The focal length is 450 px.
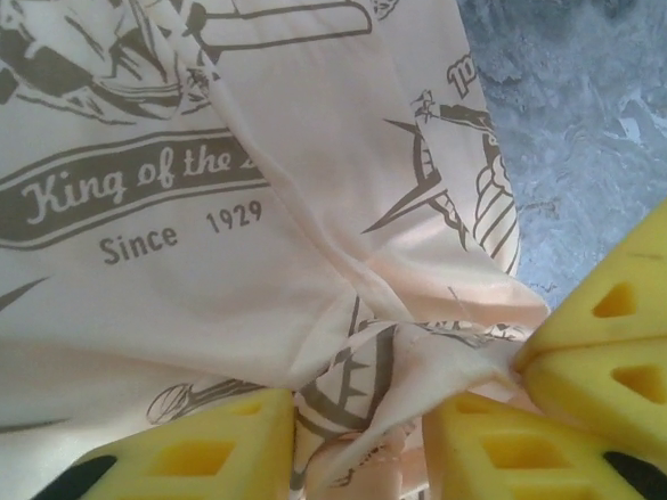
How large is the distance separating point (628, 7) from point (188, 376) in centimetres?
41.5

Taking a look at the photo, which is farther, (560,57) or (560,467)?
(560,57)

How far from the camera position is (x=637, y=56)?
13.54 inches

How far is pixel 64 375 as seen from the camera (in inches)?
4.47

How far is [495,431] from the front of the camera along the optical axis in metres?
0.070

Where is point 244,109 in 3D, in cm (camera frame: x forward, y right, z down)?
(15.0, -3.0, -4.7)

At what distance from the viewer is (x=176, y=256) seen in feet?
0.425

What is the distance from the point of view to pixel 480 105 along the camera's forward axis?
223 mm

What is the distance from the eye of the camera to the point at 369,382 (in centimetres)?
9.7

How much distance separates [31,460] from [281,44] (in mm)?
144

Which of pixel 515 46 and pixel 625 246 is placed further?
pixel 515 46

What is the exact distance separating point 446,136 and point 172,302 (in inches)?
5.95

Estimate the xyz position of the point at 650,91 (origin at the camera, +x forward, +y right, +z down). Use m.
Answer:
(0.355, 0.263, -0.131)

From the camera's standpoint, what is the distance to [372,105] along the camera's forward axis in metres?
0.174

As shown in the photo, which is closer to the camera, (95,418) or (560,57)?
(95,418)

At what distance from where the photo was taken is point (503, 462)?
0.234 ft

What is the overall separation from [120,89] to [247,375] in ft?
0.296
